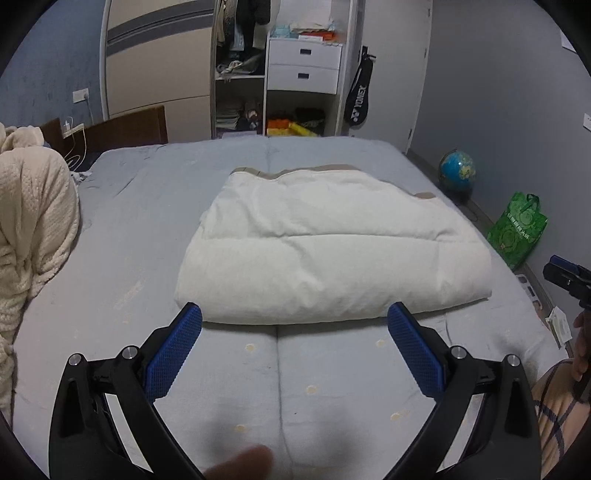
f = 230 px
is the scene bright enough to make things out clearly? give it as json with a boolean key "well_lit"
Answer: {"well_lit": true}
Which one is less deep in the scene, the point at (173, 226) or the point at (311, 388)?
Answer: Looking at the point at (173, 226) and the point at (311, 388), what sits nearer the lens is the point at (311, 388).
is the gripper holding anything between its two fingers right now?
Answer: no, it's empty
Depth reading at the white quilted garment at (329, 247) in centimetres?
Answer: The white quilted garment at (329, 247) appears at a camera distance of 27.4 cm.
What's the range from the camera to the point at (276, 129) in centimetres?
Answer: The point at (276, 129) is at a depth of 161.3 cm.
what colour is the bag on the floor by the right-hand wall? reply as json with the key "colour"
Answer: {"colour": "green"}
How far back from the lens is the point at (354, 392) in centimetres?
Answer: The camera sees the point at (354, 392) at a depth of 20.5 cm.
